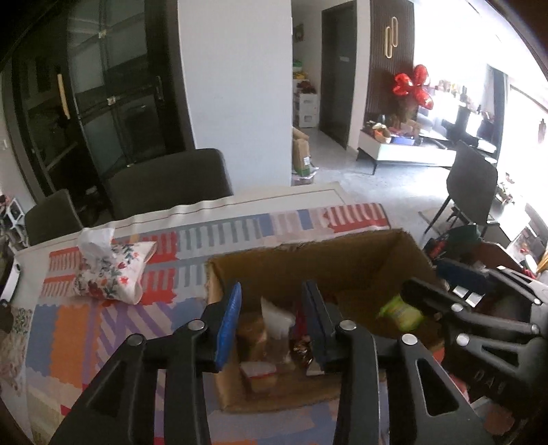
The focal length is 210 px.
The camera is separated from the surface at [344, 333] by seven centimetres.
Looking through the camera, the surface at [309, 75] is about two hundred seventy-six centimetres away.
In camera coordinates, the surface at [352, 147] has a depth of two hundred thirty-one centimetres.
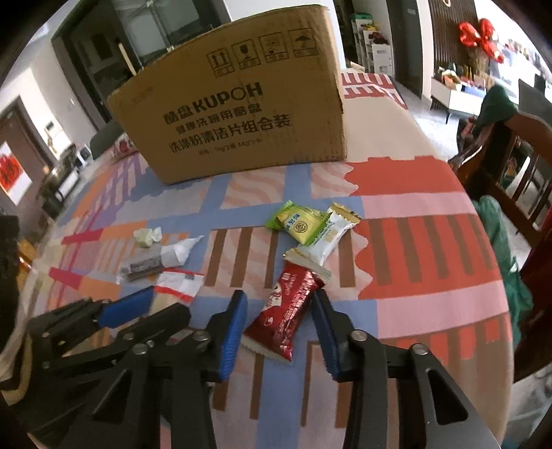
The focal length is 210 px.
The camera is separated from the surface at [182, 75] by twelve centimetres.
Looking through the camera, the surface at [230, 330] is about eight centimetres away.
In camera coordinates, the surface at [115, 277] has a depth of eighteen centimetres.
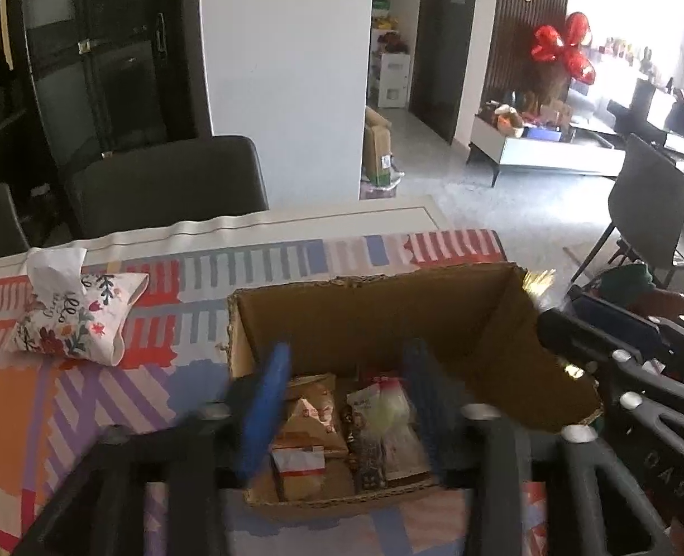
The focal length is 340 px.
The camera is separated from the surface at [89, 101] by ninety-five centimetres.
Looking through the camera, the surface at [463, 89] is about two hundred eighteen centimetres away.
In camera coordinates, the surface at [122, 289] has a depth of thirty-seven centimetres.
